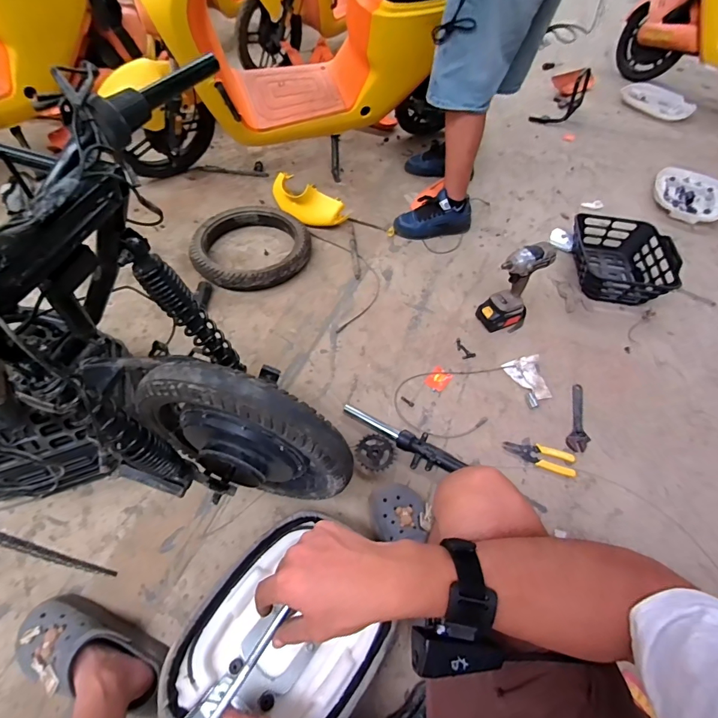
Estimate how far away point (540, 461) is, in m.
0.914
